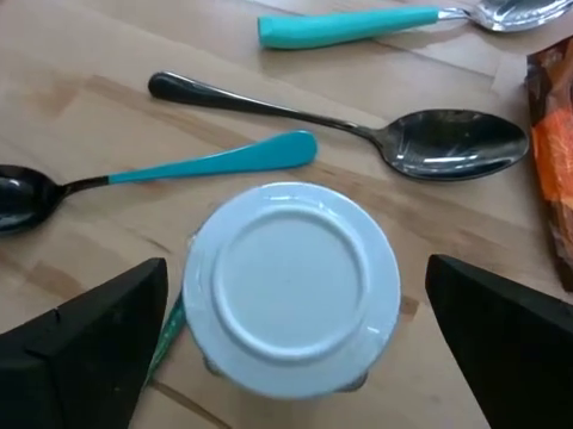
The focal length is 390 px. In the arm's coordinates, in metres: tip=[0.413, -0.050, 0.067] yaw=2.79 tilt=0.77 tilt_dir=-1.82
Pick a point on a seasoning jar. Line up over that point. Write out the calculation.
Seasoning jar: at (290, 286)
Spot straight below the gripper: (307, 278)
Gap right in the picture ≈ -0.004 m
Gap up in the picture ≈ -0.009 m
Picture right, in the arm's axes = (cos(yaw), sin(yaw)) = (cos(2.79), sin(2.79)) = (-0.939, 0.344)
Picture up, in the arm's axes = (-sin(yaw), cos(yaw)) = (-0.344, -0.939)
Move = gap right * picture right + gap up * picture up = -0.004 * (-0.939, 0.344) + (-0.009) * (-0.344, -0.939) = (0.007, 0.007) m
New position = tip + move = (0.413, -0.050) + (0.007, 0.007) = (0.420, -0.043) m
Distance to move = sqrt(0.007^2 + 0.007^2) = 0.010 m
Lined up before moving (within 0.02 m)? 0.010 < 0.02, so yes
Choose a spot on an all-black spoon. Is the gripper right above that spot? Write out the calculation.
All-black spoon: at (451, 144)
Spot straight below the gripper: (307, 278)
Gap right in the picture ≈ 0.070 m
Gap up in the picture ≈ 0.077 m
Picture right, in the arm's axes = (cos(yaw), sin(yaw)) = (cos(2.79), sin(2.79)) = (-0.939, 0.344)
Picture up, in the arm's axes = (-sin(yaw), cos(yaw)) = (-0.344, -0.939)
Move = gap right * picture right + gap up * picture up = 0.070 * (-0.939, 0.344) + 0.077 * (-0.344, -0.939) = (-0.092, -0.048) m
New position = tip + move = (0.413, -0.050) + (-0.092, -0.048) = (0.321, -0.098) m
Distance to move = sqrt((-0.092)^2 + (-0.048)^2) = 0.104 m
Lined up (within 0.02 m)? 0.104 >= 0.02, so no
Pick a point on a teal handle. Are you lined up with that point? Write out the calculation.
Teal handle: at (263, 153)
Spot straight below the gripper: (307, 278)
Gap right in the picture ≈ -0.022 m
Gap up in the picture ≈ 0.086 m
Picture right, in the arm's axes = (cos(yaw), sin(yaw)) = (cos(2.79), sin(2.79)) = (-0.939, 0.344)
Picture up, in the arm's axes = (-sin(yaw), cos(yaw)) = (-0.344, -0.939)
Move = gap right * picture right + gap up * picture up = -0.022 * (-0.939, 0.344) + 0.086 * (-0.344, -0.939) = (-0.009, -0.088) m
New position = tip + move = (0.413, -0.050) + (-0.009, -0.088) = (0.404, -0.138) m
Distance to move = sqrt((-0.009)^2 + (-0.088)^2) = 0.088 m
Lined up (within 0.02 m)? 0.088 >= 0.02, so no
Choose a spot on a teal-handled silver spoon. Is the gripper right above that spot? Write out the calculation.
Teal-handled silver spoon: at (392, 22)
Spot straight below the gripper: (307, 278)
Gap right in the picture ≈ 0.055 m
Gap up in the picture ≈ 0.172 m
Picture right, in the arm's axes = (cos(yaw), sin(yaw)) = (cos(2.79), sin(2.79)) = (-0.939, 0.344)
Picture up, in the arm's axes = (-sin(yaw), cos(yaw)) = (-0.344, -0.939)
Move = gap right * picture right + gap up * picture up = 0.055 * (-0.939, 0.344) + 0.172 * (-0.344, -0.939) = (-0.111, -0.143) m
New position = tip + move = (0.413, -0.050) + (-0.111, -0.143) = (0.302, -0.193) m
Distance to move = sqrt((-0.111)^2 + (-0.143)^2) = 0.181 m
Lined up (within 0.02 m)? 0.181 >= 0.02, so no
